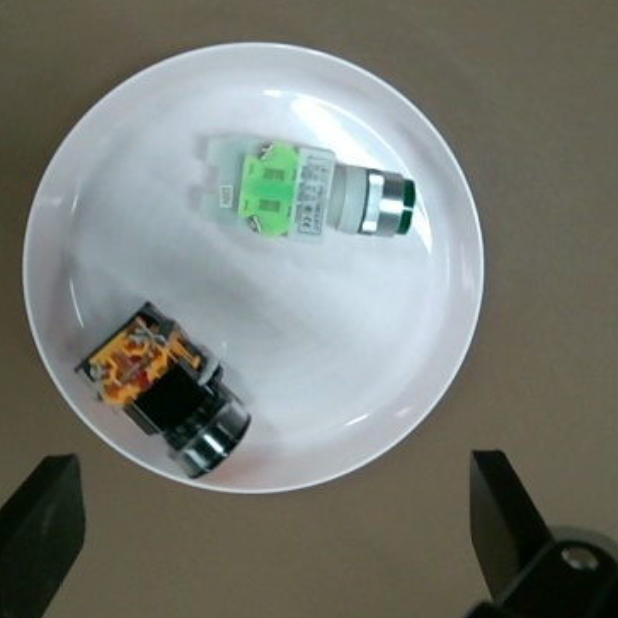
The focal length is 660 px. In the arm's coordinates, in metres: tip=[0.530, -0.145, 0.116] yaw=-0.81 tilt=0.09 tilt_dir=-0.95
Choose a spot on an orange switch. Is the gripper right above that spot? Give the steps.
Orange switch: at (164, 387)
Going straight down, the gripper lands at: (266, 327)
Gap right in the picture ≈ -0.041 m
Gap up in the picture ≈ -0.015 m
Picture right, in the arm's axes = (cos(yaw), sin(yaw)) = (cos(-0.81), sin(-0.81)) = (0.689, -0.724)
Picture up, in the arm's axes = (-sin(yaw), cos(yaw)) = (0.724, 0.689)
Move = gap right × picture right + gap up × picture up = -0.041 × (0.689, -0.724) + (-0.015) × (0.724, 0.689) = (-0.039, 0.019) m
Target = tip + move = (0.530, -0.145) + (-0.039, 0.019) = (0.491, -0.126) m
Length of the move = √((-0.039)² + 0.019²) = 0.043 m
Lined up (within 0.02 m)? 0.043 ≥ 0.02, so no
